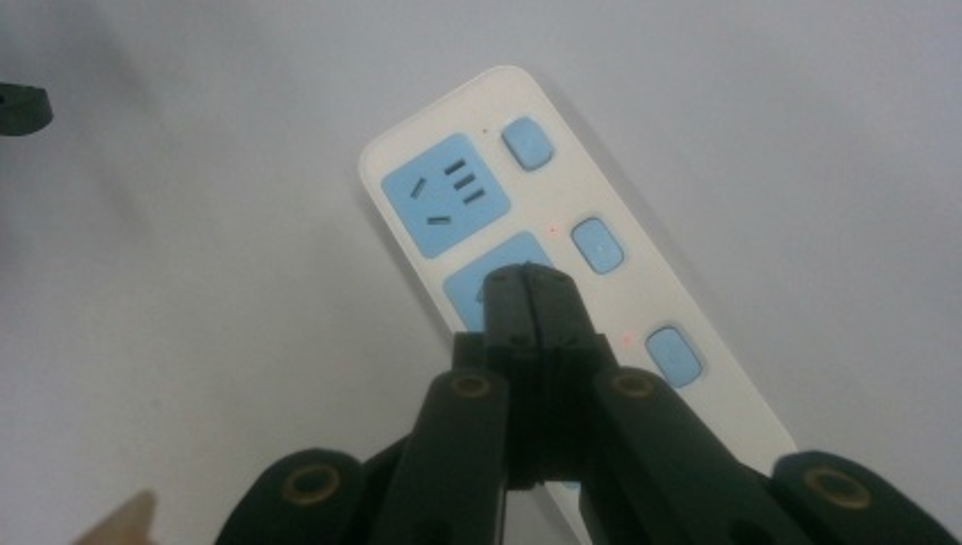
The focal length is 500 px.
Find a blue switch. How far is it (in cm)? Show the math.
Position in the image: (525, 139)
Edges: (514, 121), (542, 165)
Apparent size = sqrt((542 - 514)^2 + (165 - 121)^2) = 52 px
Actual size: about 1.9 cm
Distance from the camera = focal length * actual size / apparent size = 500 * 1.9 / 52 = 18.3 cm
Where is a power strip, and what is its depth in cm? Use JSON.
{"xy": [495, 198], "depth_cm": 16.6}
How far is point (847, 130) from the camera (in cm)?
19.1
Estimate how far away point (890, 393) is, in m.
0.174
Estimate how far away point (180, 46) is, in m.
0.218
